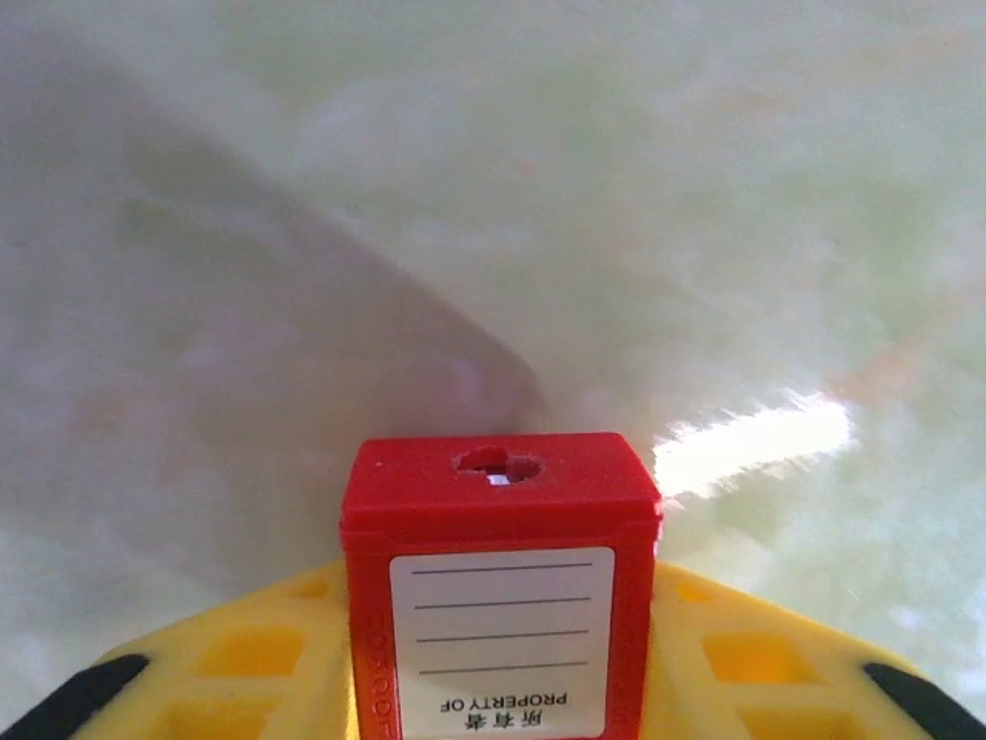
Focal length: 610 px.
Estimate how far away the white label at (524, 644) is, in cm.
7.8
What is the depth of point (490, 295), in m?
0.085
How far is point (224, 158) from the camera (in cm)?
7.6
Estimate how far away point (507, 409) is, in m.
0.091
